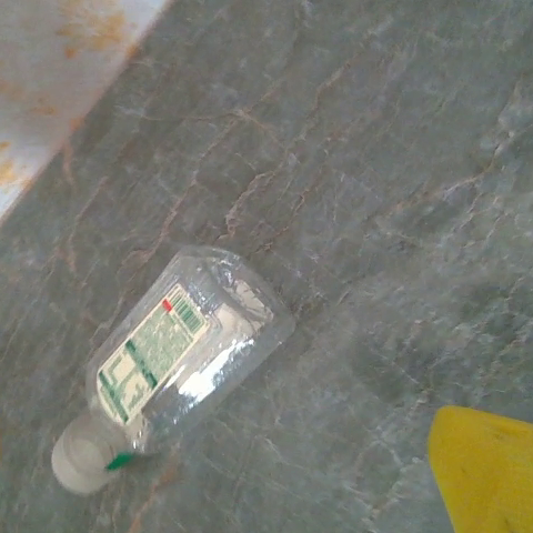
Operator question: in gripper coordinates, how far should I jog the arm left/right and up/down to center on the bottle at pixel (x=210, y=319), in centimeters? Move 0.1 centimeters to the left and 3.1 centimeters down.
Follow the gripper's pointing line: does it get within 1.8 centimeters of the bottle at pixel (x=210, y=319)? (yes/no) no
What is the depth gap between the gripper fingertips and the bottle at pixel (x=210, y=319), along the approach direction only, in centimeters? About 8.9 centimeters along the axis.
